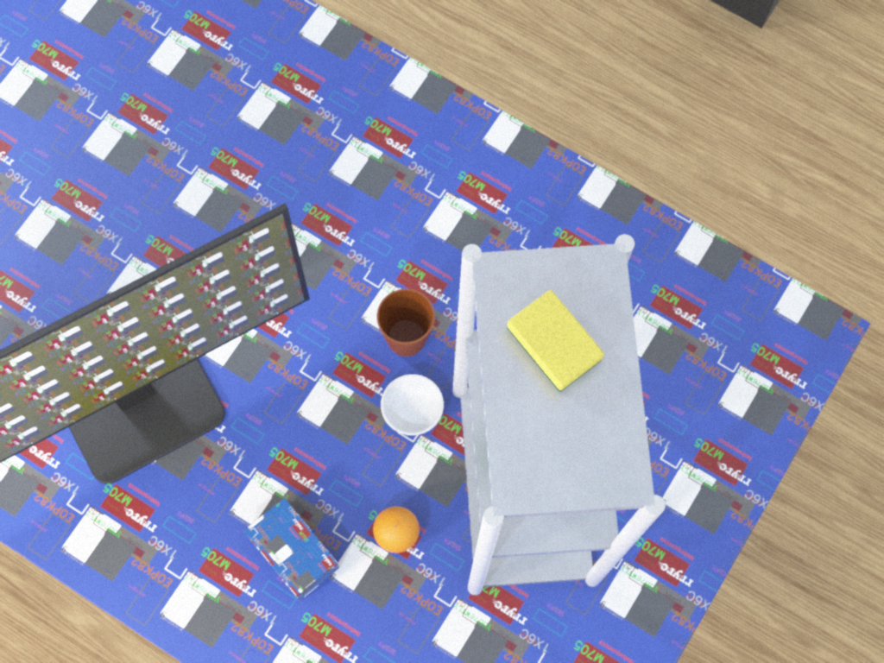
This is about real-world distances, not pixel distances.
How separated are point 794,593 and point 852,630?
137mm

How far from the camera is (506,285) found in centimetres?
165.3

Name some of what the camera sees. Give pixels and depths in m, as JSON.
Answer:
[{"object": "monitor", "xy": [148, 351], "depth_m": 2.033}, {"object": "bowl", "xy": [412, 405], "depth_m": 2.245}]

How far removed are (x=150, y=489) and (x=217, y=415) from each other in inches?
5.86

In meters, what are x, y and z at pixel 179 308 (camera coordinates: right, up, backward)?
(-0.350, 0.031, -1.951)

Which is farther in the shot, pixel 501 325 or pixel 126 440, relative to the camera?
pixel 126 440

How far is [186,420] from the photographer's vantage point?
2.23 metres

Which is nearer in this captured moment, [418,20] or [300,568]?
[300,568]

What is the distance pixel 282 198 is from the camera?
2.35 metres

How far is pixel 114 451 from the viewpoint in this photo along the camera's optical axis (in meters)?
2.21

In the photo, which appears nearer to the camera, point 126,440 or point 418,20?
point 126,440

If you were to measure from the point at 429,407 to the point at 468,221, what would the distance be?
12.38 inches

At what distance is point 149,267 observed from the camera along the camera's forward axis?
231.1 cm

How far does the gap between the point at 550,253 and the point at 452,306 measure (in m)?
0.64

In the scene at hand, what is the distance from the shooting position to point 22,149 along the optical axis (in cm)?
236.7

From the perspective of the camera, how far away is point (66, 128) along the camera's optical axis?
2379mm

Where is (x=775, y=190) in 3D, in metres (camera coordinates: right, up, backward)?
(0.754, 0.319, -3.304)

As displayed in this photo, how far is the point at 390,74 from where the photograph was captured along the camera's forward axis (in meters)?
2.41
